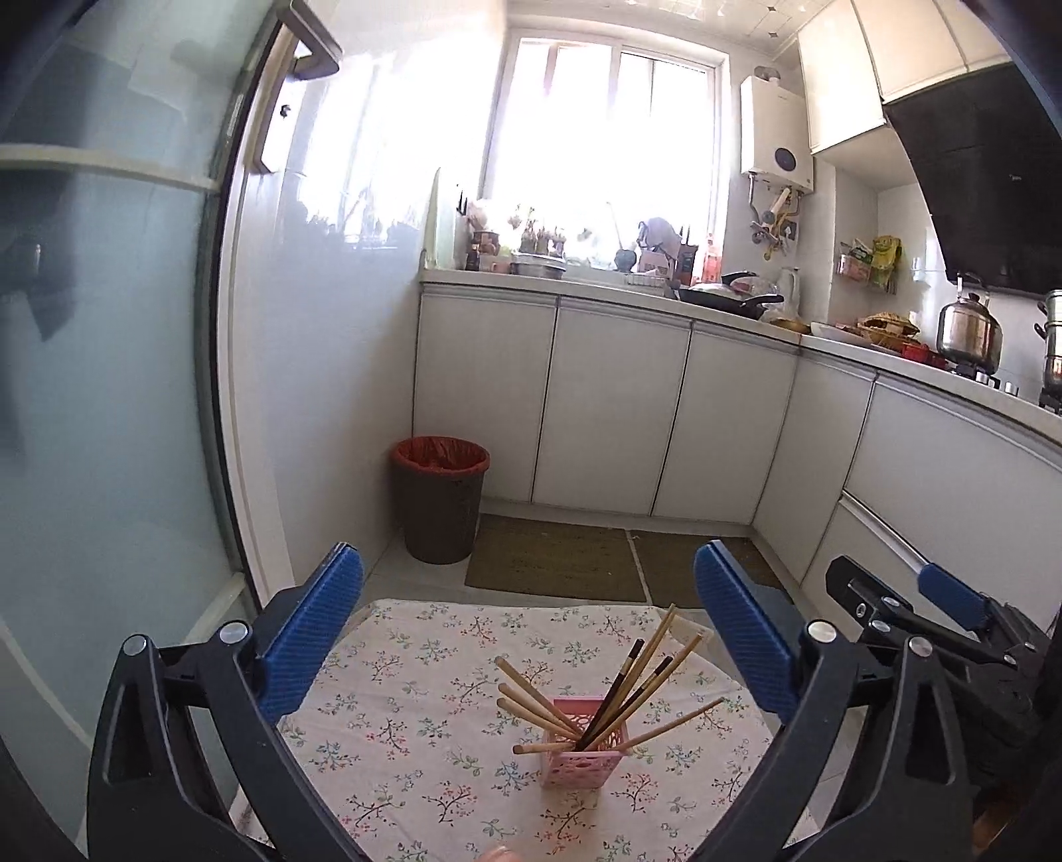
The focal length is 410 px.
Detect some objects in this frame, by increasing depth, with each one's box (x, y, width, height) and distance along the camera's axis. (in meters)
pink plastic basket: [540, 698, 88, 91], 0.304 m
brown trash can: [390, 436, 100, 128], 0.989 m
black frying pan: [675, 287, 110, 33], 1.154 m
green floor mat: [465, 515, 180, 87], 1.170 m
green floor mat: [632, 531, 157, 78], 1.217 m

